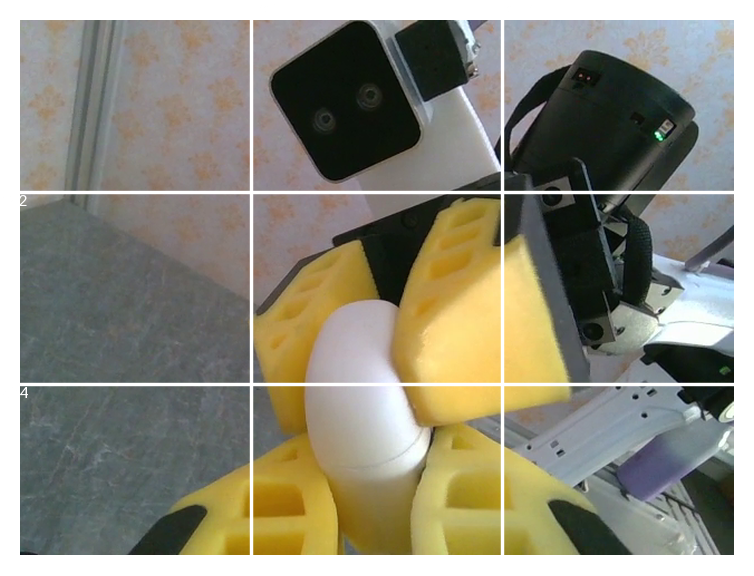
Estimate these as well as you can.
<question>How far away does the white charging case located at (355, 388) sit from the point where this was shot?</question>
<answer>70mm</answer>
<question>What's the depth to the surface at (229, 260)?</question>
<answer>793mm</answer>
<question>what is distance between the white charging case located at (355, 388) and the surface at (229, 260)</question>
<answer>769mm</answer>
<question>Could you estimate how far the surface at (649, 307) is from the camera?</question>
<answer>237mm</answer>
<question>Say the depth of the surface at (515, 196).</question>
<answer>104mm</answer>
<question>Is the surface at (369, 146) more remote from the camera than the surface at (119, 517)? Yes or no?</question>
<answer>No</answer>
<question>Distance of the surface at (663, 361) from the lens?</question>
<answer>421mm</answer>
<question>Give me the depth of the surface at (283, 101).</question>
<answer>149mm</answer>
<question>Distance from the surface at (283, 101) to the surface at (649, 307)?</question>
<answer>215mm</answer>
